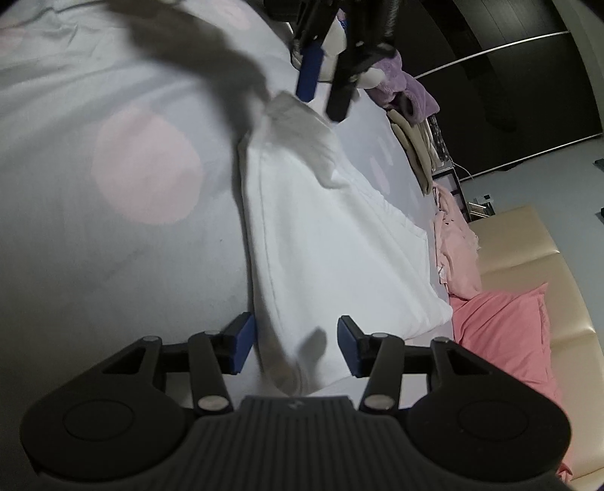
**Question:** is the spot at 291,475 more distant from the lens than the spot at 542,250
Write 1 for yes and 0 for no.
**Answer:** 0

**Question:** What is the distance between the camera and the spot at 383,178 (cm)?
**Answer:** about 48.4 cm

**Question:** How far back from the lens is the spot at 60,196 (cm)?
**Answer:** about 9.3 cm

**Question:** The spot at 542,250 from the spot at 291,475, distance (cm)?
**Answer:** about 127.1 cm

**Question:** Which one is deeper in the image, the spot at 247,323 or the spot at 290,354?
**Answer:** the spot at 290,354

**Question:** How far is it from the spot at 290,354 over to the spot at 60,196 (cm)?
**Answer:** about 14.5 cm

